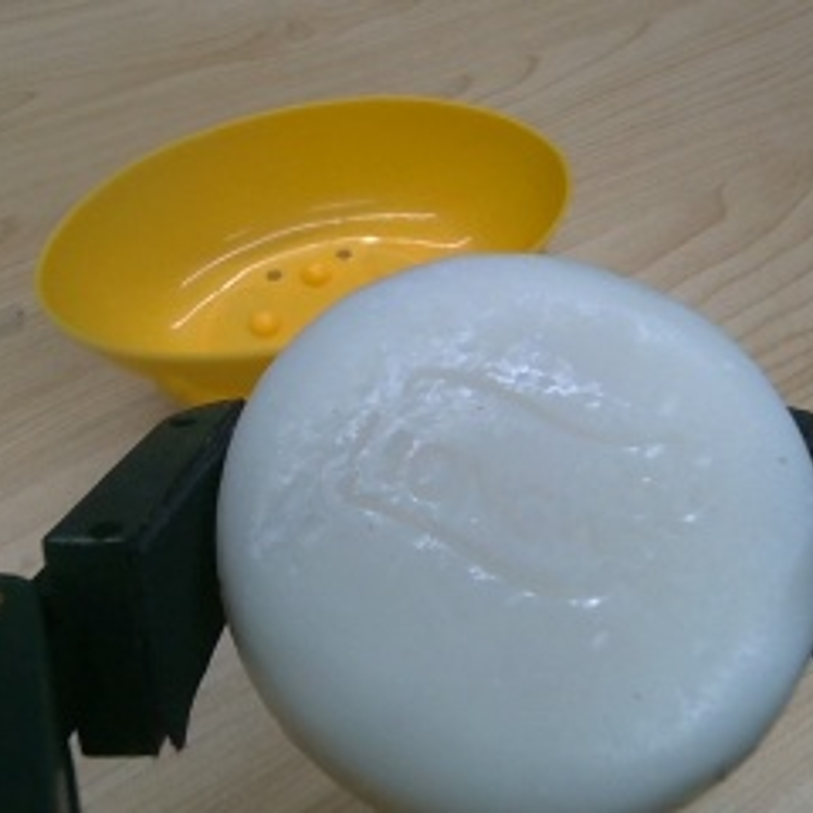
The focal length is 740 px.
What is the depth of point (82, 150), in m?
0.254
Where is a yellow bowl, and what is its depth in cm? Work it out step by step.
Location: (330, 194)
Endpoints: (75, 336), (509, 119)
Apparent size = √((509 − 75)² + (336 − 119)²) = 485 px
Physical size ≈ 12.0 cm
Depth = focal length × physical size / apparent size = 740 × 12.0 / 485 = 18.3 cm
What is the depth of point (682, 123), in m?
0.289
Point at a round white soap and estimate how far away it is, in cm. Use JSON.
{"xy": [523, 516], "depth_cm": 7.0}
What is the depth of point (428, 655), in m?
0.066
